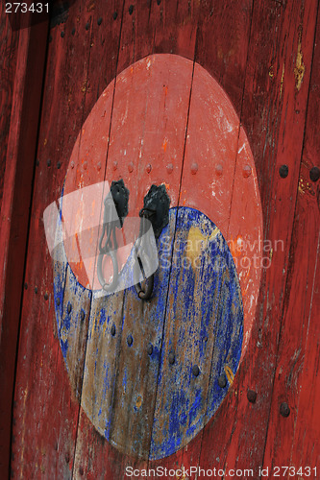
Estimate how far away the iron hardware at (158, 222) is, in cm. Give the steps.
Edge pixels: (156, 185), (145, 300)
True size ≈ 21.0 cm
Size in pixels = √((156 - 145)² + (300 - 185)²) = 116 px
Focal length ≈ 1210 px
Distance from the camera = focal length × true size / size in pixels = 1210 × 21.0 / 116 = 219.1 cm
